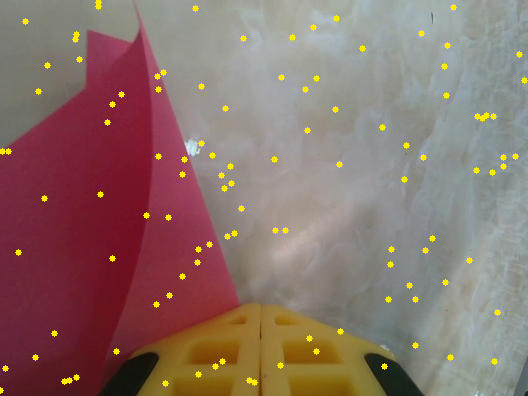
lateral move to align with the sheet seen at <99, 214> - left by 1.3 inches
